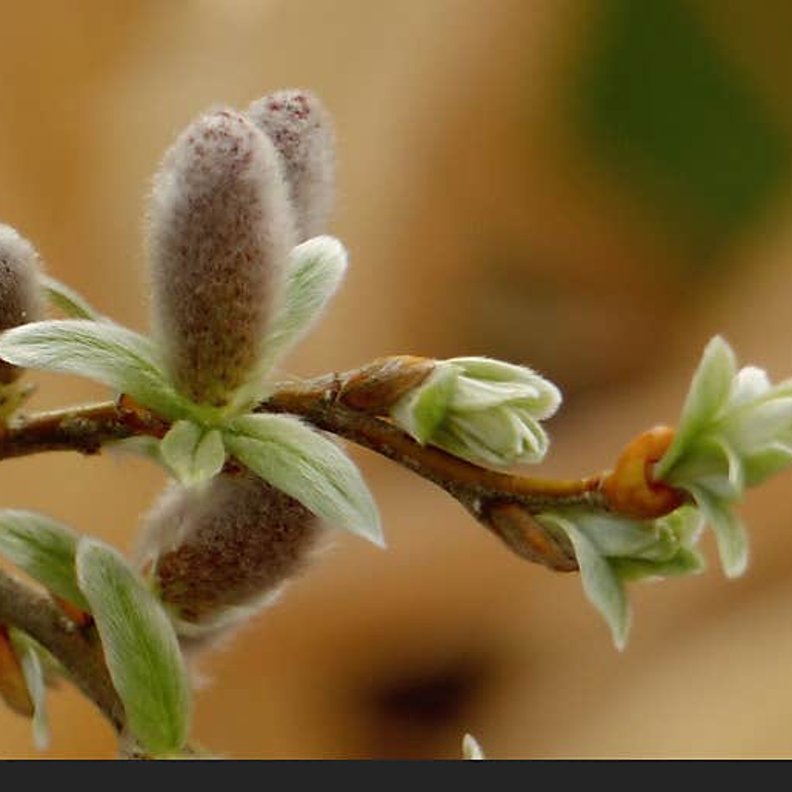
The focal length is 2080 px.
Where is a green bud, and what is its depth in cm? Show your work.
Position in the image: (737, 439)
Opposite edges: (725, 571), (758, 368)
Size in pixels = √((758 - 725)² + (571 - 368)²) = 206 px
Real size ≈ 1.3 cm
Distance from the camera = focal length · real size / size in pixels = 2080 · 1.3 / 206 = 13.1 cm
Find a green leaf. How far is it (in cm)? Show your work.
Position in the image: (137, 648)
Opposite edges: (89, 537), (176, 749)
Size in pixels = √((176 - 89)² + (749 - 537)²) = 229 px
Real size ≈ 1.6 cm
Distance from the camera = focal length · real size / size in pixels = 2080 · 1.6 / 229 = 14.5 cm
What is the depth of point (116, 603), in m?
0.145
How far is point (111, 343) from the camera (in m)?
0.140
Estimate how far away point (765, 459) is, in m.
0.128
